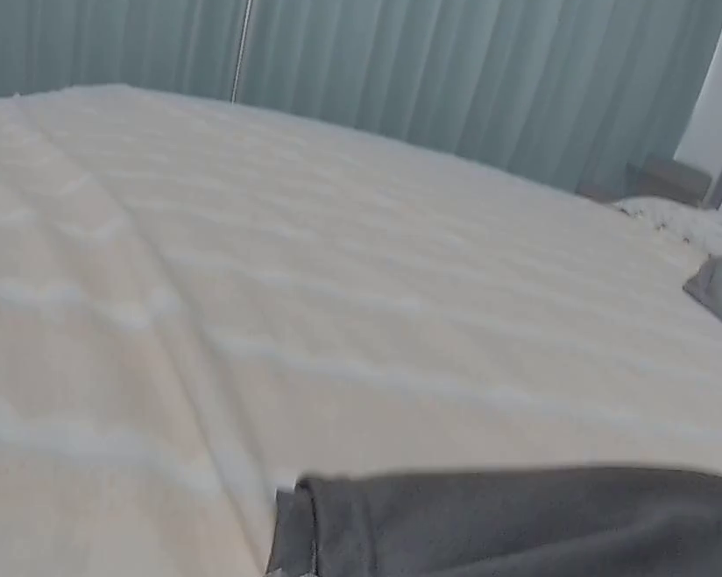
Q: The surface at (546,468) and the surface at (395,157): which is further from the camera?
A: the surface at (395,157)
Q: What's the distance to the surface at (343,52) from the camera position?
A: 145.4 centimetres
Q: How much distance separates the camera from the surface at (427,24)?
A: 145.6 centimetres
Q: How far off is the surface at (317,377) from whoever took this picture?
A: 18.1 centimetres
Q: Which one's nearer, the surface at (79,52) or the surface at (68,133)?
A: the surface at (68,133)
